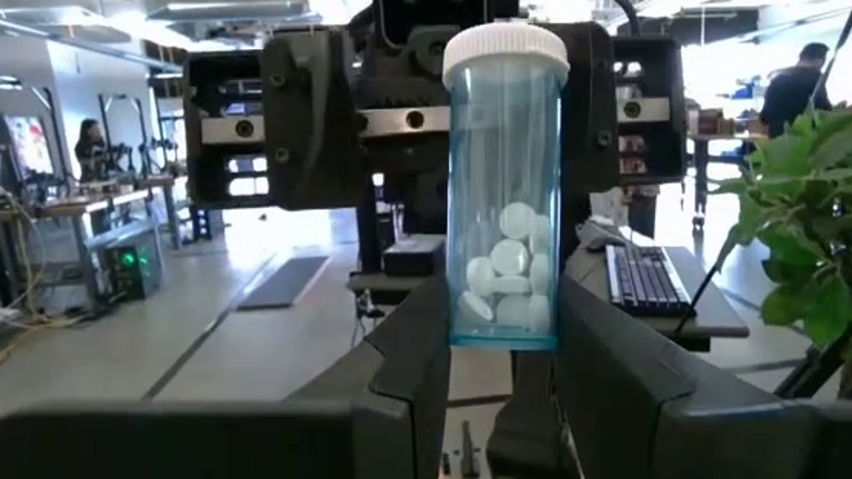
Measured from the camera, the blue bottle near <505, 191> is 9.7 centimetres away.
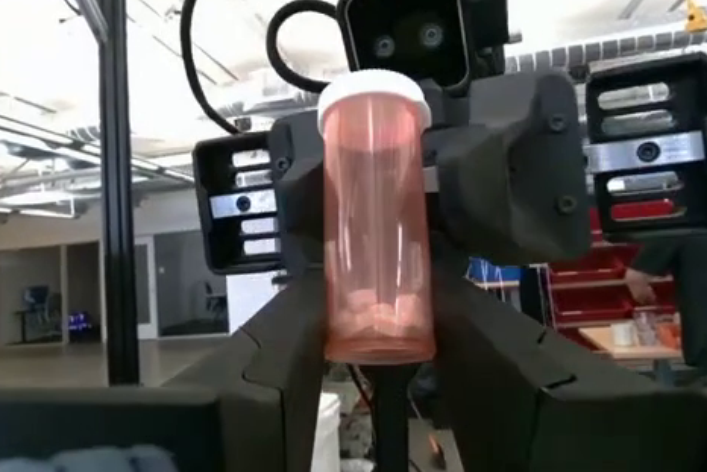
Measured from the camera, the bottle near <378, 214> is 10.2 centimetres away.
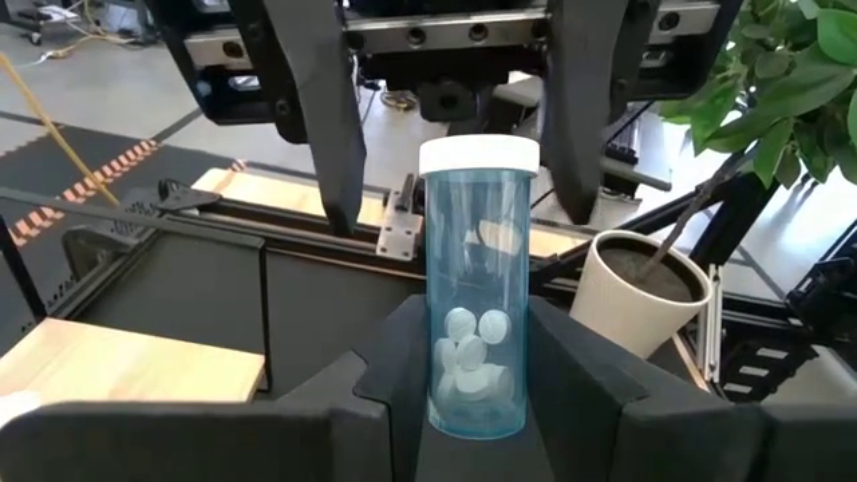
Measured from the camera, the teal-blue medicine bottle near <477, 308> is 9.2 centimetres away.
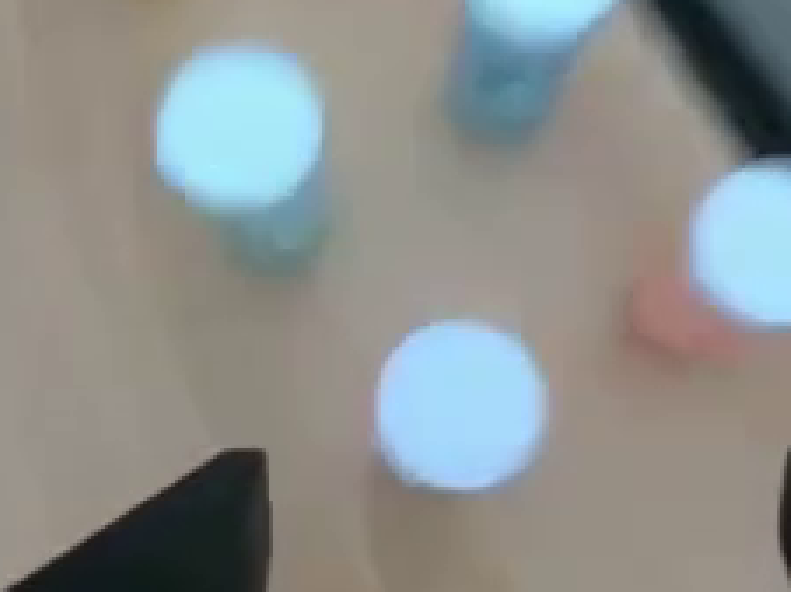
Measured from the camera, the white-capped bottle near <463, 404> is 17.6 centimetres away.
